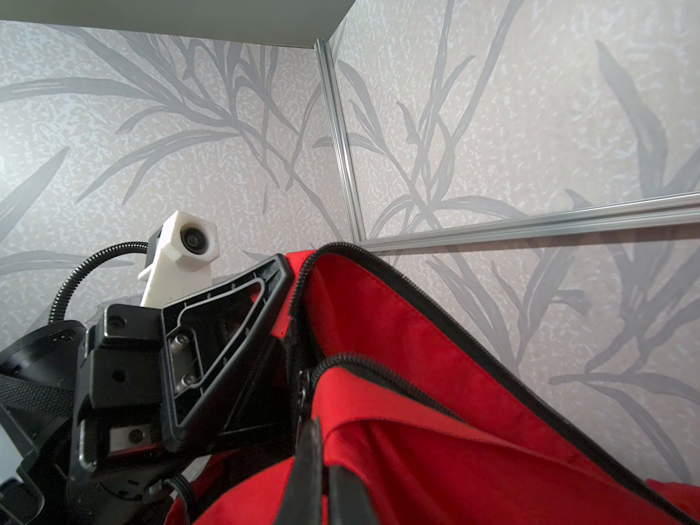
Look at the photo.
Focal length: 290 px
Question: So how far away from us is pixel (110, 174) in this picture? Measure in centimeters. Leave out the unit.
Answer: 58.3

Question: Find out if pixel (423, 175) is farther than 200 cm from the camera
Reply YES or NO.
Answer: NO

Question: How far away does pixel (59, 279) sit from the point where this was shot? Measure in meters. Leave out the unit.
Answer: 0.535

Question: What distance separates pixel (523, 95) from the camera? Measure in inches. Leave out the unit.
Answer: 19.2

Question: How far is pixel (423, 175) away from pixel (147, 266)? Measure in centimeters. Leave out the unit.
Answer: 59.5

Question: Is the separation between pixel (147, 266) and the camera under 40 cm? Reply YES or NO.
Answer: YES

